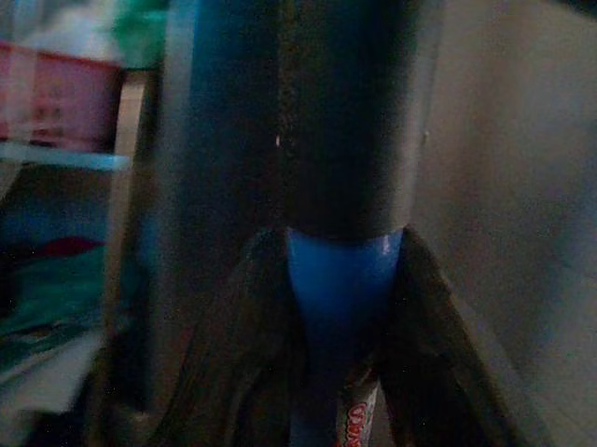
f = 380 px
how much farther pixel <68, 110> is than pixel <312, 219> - 47.4 cm.
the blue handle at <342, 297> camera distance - 6.5 cm.
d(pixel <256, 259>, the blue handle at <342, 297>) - 1.7 cm.
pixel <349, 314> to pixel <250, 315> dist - 1.7 cm.
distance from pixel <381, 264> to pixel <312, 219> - 1.5 cm.
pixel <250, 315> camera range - 6.2 cm.
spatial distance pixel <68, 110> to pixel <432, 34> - 60.7 cm.
